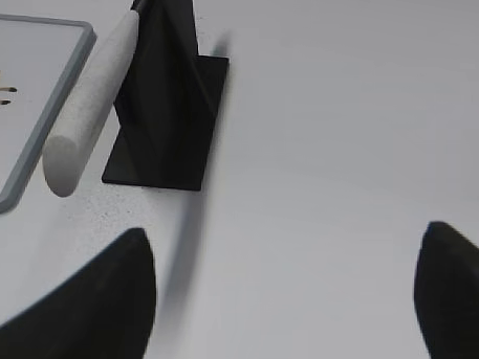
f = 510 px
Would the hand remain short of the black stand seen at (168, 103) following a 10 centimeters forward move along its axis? Yes
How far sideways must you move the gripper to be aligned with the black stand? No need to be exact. Left by 9 centimeters
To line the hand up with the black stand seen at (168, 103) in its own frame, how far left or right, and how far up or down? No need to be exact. Left by 9 centimeters / down by 5 centimeters
